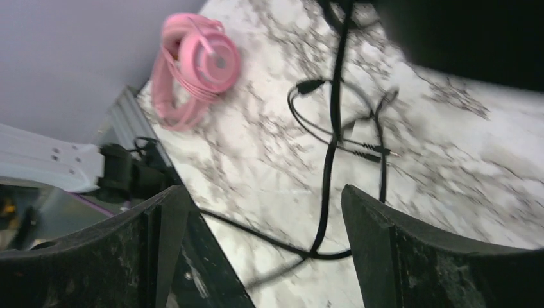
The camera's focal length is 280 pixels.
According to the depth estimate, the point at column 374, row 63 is 38 cm from the camera.
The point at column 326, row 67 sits 42 cm from the camera.
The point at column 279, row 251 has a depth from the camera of 39 cm.
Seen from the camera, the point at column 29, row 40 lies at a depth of 51 cm.
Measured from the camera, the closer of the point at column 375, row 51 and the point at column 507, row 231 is the point at column 507, row 231.
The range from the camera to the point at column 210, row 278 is 44 cm.
